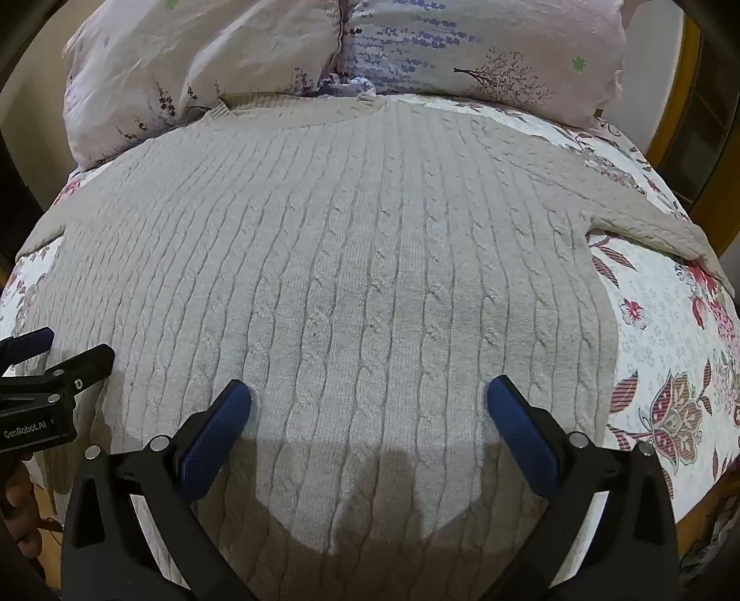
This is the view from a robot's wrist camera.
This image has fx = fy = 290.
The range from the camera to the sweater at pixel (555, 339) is 119 millimeters.
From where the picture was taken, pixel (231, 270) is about 143 millimeters away.
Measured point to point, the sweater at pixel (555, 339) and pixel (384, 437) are 94 millimeters apart.
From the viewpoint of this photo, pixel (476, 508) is 88 millimeters away.
